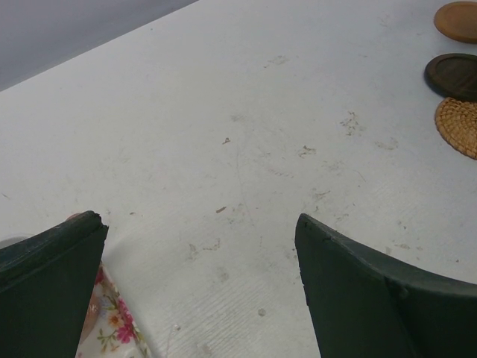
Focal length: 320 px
Want the dark brown coaster located at column 465, row 77 farther from the image centre? Push it from which side, right or left? Left.
After a pan to centre the floral-patterned tray located at column 111, row 338 that goes twice as far as needed, on which side of centre does the floral-patterned tray located at column 111, row 338 end up, right or left? Right.
